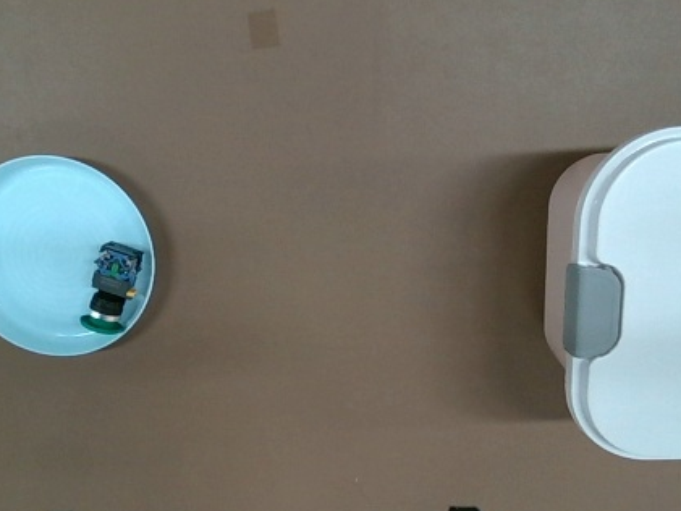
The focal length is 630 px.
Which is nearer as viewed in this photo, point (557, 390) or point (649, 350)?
point (649, 350)

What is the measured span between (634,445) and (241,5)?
460mm

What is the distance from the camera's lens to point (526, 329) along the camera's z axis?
1.951 ft

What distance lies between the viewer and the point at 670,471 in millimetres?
628

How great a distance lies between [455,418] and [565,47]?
34.9 cm

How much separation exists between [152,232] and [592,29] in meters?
0.418

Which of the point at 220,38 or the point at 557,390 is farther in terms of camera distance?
the point at 557,390

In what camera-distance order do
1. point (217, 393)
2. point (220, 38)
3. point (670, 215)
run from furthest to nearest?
point (217, 393), point (220, 38), point (670, 215)

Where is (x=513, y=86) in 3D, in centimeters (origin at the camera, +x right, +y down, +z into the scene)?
(14.7, -14.4, 55.0)

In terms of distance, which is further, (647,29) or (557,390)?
(557,390)

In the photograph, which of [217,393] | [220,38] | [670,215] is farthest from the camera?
[217,393]

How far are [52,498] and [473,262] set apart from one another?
1.596 ft

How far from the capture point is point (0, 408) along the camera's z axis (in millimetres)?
598

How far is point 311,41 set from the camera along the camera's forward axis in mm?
538

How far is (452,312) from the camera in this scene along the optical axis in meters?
0.590

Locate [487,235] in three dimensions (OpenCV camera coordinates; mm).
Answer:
(132, -18, 576)

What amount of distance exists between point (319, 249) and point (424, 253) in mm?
96

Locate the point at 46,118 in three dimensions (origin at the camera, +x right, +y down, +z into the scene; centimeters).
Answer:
(-26.1, -12.1, 54.5)

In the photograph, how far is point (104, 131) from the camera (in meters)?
0.549

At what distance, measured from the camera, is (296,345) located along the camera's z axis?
0.592m

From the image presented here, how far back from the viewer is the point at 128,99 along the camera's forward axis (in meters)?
0.543

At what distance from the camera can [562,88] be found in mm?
552

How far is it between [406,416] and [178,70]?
38.3 cm
